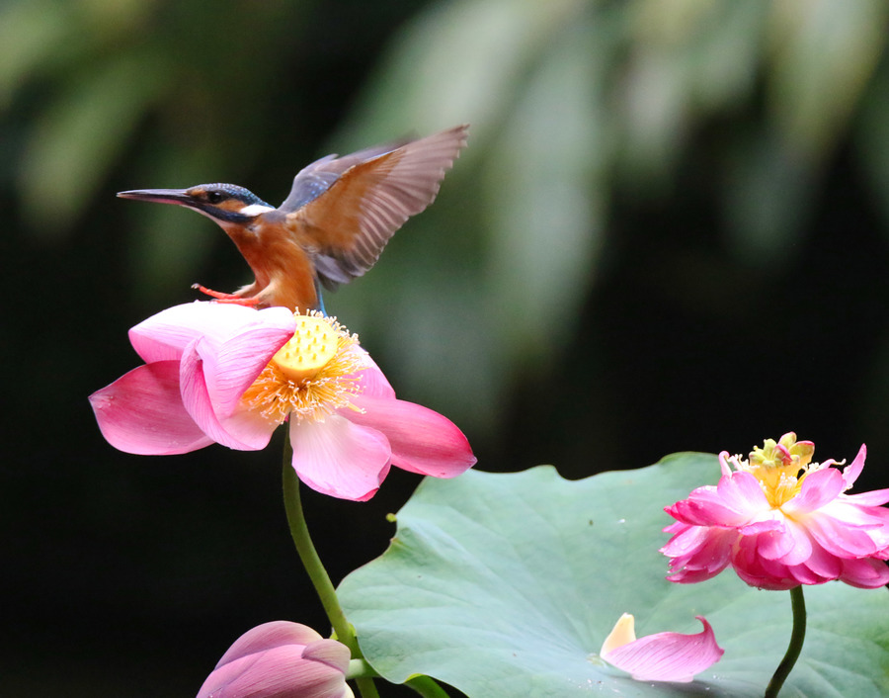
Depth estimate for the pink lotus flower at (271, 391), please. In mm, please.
627 mm.

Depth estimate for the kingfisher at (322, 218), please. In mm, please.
629 mm.

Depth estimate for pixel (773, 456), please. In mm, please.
613 mm.

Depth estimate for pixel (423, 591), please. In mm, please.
728 mm.

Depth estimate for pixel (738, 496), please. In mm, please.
580 mm.

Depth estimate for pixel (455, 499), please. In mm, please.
812 mm.

